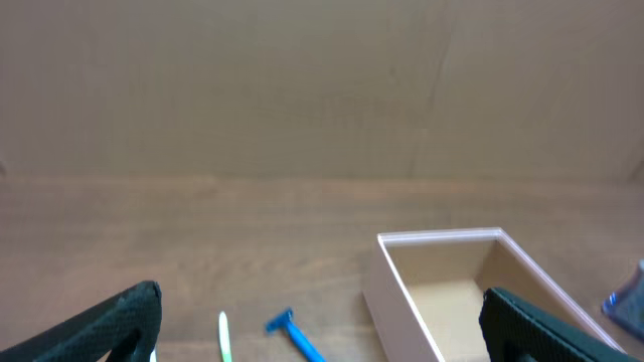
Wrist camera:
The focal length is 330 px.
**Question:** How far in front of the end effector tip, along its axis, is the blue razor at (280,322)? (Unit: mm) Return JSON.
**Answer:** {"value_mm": 209}

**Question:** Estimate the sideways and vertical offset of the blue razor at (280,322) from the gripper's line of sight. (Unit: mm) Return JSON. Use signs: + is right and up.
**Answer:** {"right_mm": -52, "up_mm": -254}

